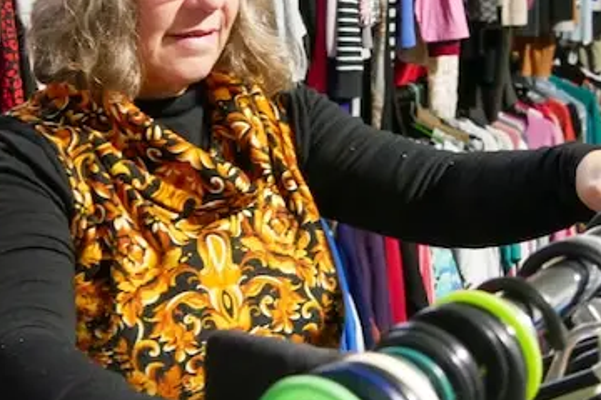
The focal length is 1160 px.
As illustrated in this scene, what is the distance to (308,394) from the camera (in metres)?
0.48

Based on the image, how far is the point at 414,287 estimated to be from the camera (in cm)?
233

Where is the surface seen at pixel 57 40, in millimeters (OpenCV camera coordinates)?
(-241, -158, 1157)

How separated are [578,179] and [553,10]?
1828mm

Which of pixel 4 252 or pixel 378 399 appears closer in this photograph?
pixel 378 399

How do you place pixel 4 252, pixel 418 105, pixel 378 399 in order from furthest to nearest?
pixel 418 105
pixel 4 252
pixel 378 399

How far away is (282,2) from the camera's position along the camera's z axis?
2.04 m

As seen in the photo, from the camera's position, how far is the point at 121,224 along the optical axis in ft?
3.58

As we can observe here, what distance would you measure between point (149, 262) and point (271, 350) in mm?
542

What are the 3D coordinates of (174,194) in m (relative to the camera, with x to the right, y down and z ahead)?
(-0.12, -0.01, 1.15)

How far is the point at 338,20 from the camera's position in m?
2.18

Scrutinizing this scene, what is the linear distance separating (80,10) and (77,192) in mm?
187

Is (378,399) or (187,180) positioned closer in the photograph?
(378,399)

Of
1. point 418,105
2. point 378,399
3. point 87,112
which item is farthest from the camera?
point 418,105

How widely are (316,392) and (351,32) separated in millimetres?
1766

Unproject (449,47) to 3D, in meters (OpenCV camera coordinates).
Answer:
(0.32, -0.33, 2.52)

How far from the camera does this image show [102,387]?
72 centimetres

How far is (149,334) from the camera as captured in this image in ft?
3.53

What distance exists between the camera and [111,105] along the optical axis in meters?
1.13

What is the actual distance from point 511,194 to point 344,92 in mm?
1125

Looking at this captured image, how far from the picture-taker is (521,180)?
3.62 ft

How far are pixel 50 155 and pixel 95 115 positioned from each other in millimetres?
81

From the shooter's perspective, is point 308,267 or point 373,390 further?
point 308,267
